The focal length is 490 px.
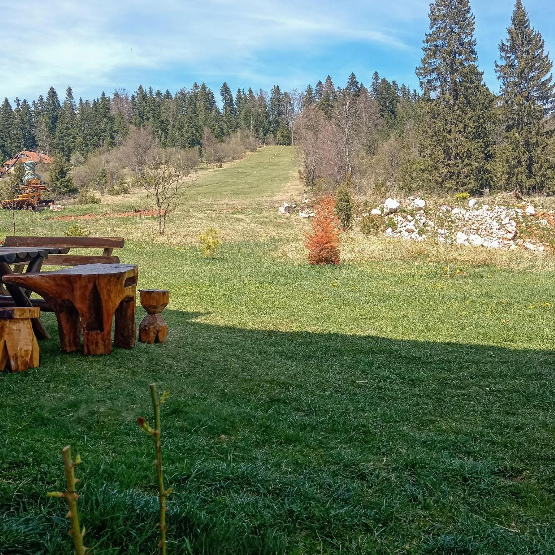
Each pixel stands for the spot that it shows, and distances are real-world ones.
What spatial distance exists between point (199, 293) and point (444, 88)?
26.9m

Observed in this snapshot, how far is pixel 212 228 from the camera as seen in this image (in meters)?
11.6

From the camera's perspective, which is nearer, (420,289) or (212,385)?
(212,385)

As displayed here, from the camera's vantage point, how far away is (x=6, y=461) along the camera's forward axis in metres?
1.93

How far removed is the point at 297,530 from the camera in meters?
1.65

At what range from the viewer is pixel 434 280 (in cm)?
883

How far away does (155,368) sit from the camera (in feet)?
12.0

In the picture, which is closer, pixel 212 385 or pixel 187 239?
pixel 212 385

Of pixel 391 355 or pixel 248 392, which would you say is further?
pixel 391 355

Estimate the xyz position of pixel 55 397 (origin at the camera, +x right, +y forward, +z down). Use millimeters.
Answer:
(-1291, 2841, 698)

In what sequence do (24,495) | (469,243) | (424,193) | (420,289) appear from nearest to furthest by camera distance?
(24,495), (420,289), (469,243), (424,193)

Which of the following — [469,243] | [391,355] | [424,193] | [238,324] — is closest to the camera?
[391,355]

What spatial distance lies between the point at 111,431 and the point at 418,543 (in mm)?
1532

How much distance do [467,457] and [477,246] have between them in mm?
11968

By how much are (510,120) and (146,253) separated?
24.9 meters

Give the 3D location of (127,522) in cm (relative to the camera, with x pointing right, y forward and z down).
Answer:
(-47, 153, 76)

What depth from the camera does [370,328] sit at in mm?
5444

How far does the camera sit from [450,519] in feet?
5.83

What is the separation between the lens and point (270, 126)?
72.8 meters

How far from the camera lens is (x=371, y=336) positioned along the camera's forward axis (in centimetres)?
507

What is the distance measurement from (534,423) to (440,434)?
61 centimetres

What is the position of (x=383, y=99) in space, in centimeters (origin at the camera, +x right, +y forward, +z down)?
(1305, 6027, -2184)

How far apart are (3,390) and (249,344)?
7.19ft
